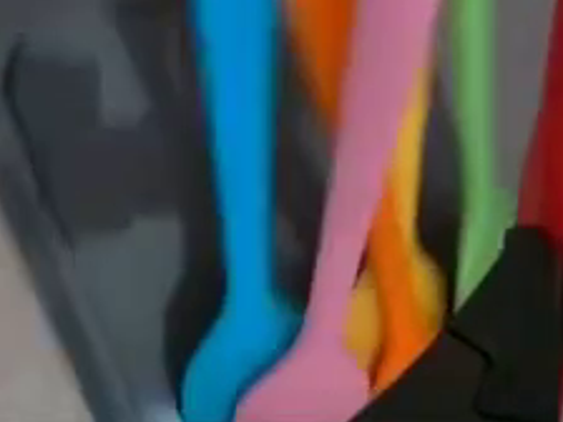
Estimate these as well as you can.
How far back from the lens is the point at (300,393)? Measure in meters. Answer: That's 0.218 m.
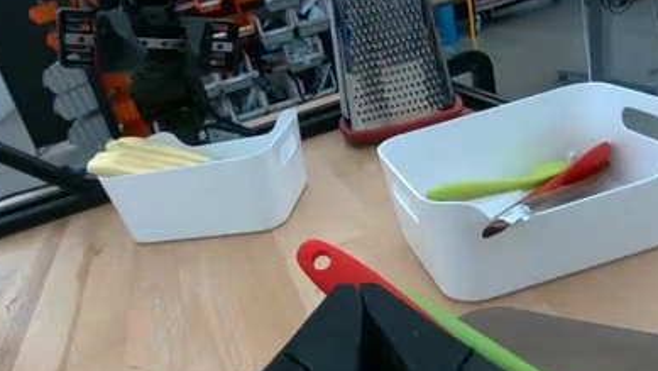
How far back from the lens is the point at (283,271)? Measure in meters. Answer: That's 0.462 m.
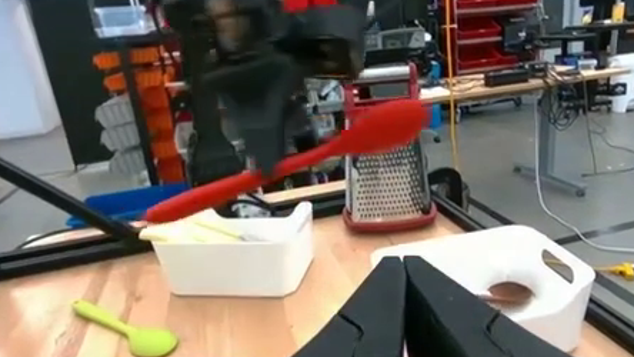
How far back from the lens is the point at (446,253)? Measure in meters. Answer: That's 0.513 m.
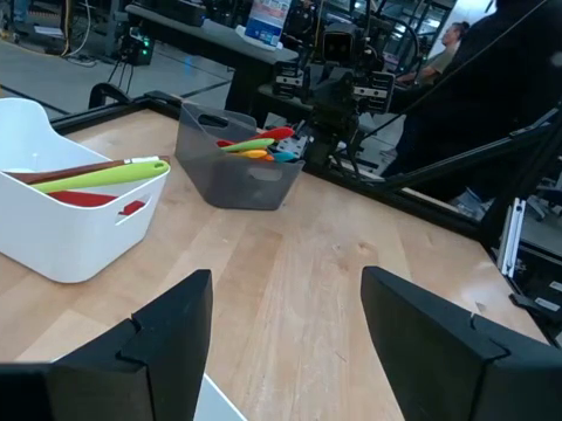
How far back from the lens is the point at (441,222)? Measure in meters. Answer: That's 0.762 m.
